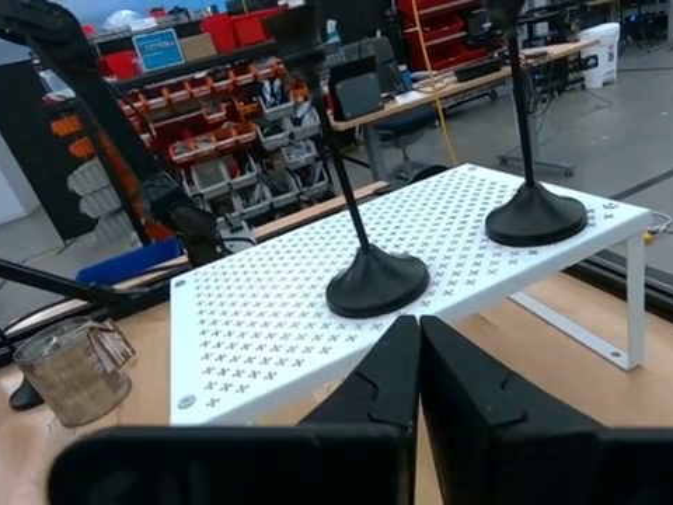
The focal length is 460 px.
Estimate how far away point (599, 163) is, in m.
3.025
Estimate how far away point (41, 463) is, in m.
0.441
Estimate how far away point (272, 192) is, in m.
2.373
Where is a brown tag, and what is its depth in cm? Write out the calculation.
Position in the image: (112, 348)
Edge pixels: (97, 324), (124, 365)
Size in pixels = sqrt((124 - 97)^2 + (365 - 324)^2) = 49 px
Physical size: about 5.3 cm
Depth = focal length * physical size / size in pixels = 460 * 5.3 / 49 = 49.8 cm
